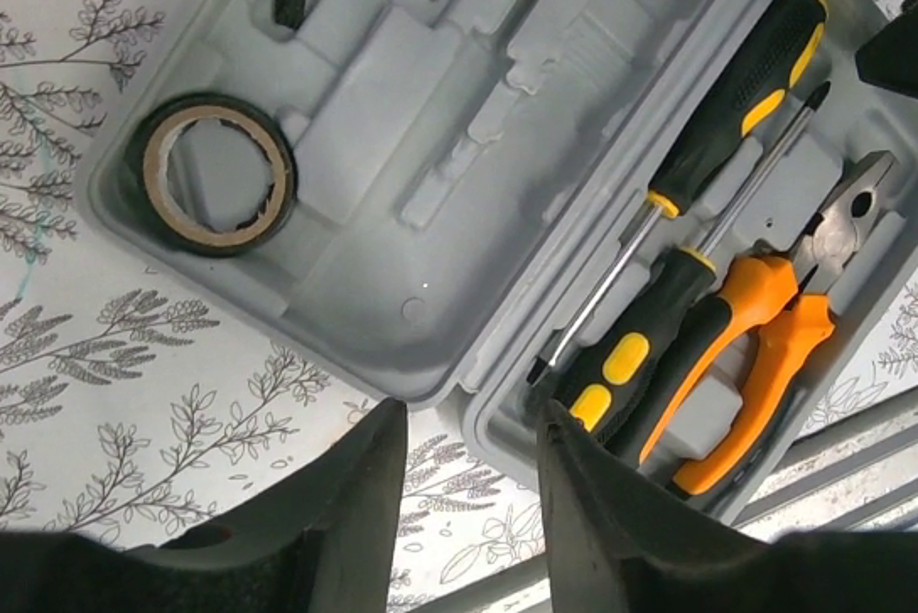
To nudge the pliers at (777, 367) with the gripper, which way should the gripper head, left or right, from the camera's view?
right
Suppose a robot must pull the pliers at (777, 367), not push it, so it ends up further off-centre in the image. Which side of the pliers at (777, 367) should the gripper hold, left or right?
right
